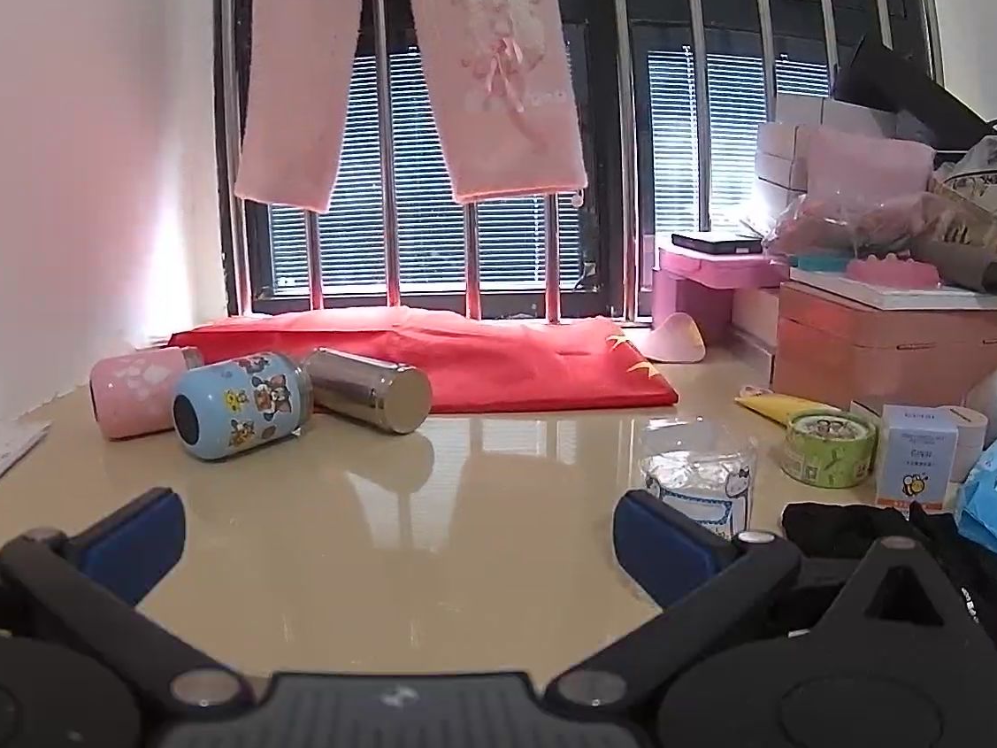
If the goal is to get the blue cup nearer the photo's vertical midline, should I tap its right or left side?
left

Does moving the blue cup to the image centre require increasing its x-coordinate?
yes

